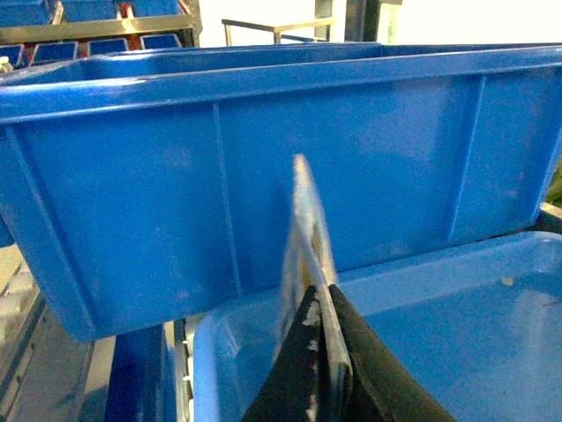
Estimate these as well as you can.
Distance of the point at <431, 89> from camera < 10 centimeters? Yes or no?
no
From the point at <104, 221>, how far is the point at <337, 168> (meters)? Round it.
roughly 0.15 meters
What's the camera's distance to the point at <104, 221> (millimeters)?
roughly 217 millimeters
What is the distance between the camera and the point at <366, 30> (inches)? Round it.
roughly 31 inches
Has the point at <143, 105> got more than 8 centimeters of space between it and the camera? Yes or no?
yes
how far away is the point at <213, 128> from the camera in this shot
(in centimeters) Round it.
roughly 21 centimeters
